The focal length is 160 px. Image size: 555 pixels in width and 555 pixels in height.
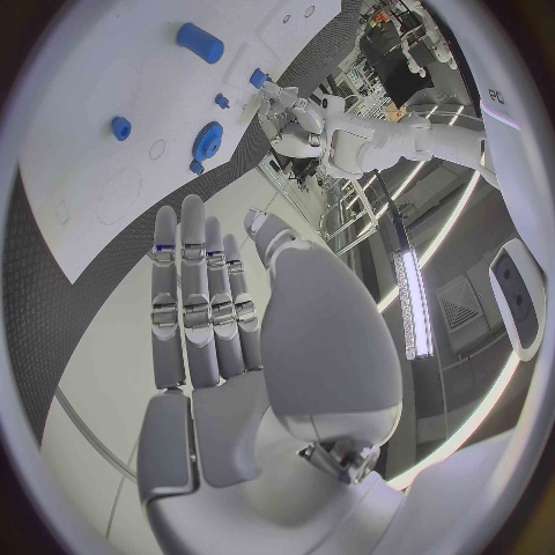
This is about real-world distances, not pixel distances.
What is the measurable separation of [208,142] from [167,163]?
0.072 m

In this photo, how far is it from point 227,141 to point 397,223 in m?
0.778

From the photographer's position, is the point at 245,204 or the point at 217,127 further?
the point at 245,204

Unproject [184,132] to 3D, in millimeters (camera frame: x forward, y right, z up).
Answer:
(160, -121, 160)

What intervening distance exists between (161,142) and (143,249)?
21.0 cm

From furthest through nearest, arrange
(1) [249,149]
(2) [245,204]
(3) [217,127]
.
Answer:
(2) [245,204], (1) [249,149], (3) [217,127]

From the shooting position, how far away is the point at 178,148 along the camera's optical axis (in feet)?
0.572

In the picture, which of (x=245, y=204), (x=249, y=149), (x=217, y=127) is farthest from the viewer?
(x=245, y=204)

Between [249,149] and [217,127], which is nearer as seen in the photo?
[217,127]

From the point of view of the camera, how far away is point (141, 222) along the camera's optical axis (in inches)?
8.33

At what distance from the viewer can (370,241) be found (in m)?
2.463

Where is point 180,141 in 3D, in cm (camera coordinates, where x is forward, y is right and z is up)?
(16.8, -12.9, 15.5)

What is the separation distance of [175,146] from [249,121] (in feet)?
0.685

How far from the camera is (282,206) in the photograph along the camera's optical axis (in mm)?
1167

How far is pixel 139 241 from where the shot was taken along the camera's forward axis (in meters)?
0.237

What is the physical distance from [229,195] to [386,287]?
2.267m

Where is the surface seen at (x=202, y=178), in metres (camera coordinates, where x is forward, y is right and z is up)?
(0.329, -0.167, 0.191)

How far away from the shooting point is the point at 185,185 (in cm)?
27.8

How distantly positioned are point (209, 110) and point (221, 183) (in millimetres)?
327

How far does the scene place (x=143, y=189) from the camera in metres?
0.163

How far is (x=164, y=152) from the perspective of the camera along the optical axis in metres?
0.154

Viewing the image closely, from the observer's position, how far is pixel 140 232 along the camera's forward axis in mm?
225

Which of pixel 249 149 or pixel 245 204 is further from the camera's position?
pixel 245 204
